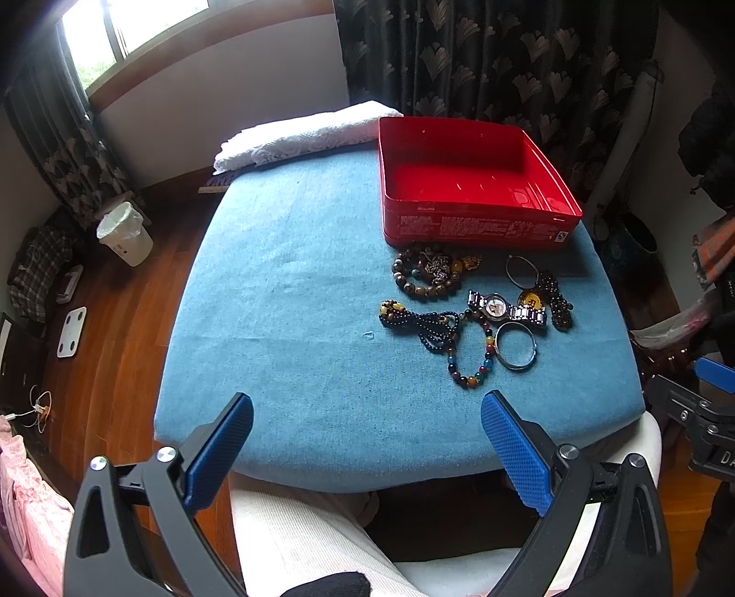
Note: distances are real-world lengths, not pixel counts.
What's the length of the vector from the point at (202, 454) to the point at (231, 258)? 0.306 m.
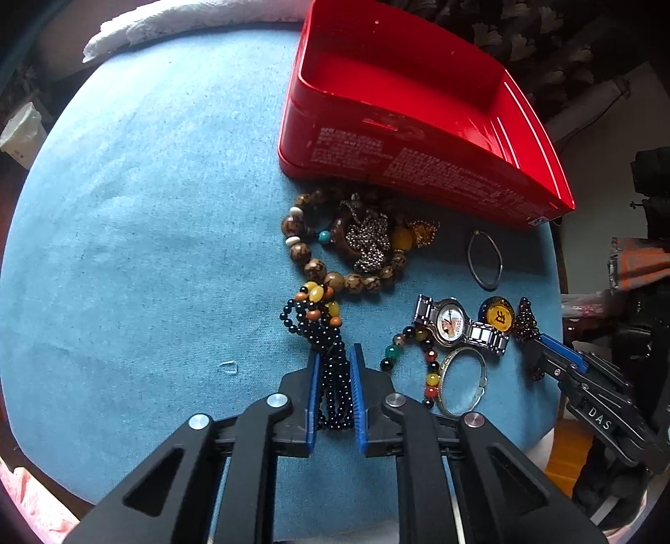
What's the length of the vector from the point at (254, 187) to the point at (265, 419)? 0.122 m.
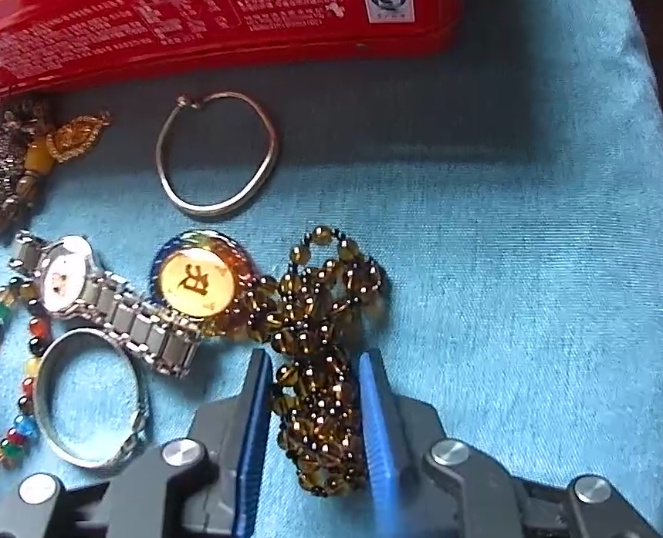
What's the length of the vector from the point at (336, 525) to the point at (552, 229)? 0.106 m.
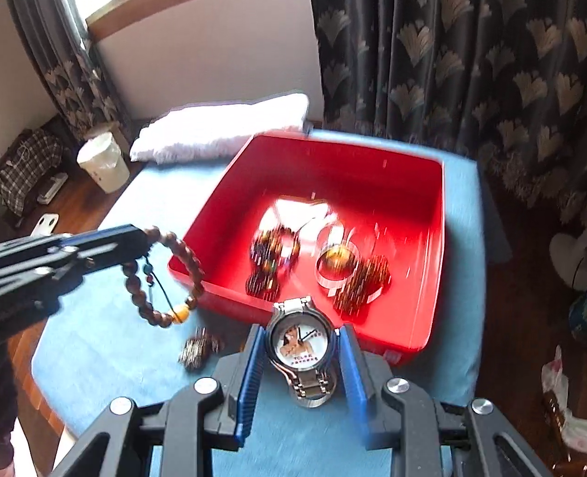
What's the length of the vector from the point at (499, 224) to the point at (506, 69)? 0.557 m.
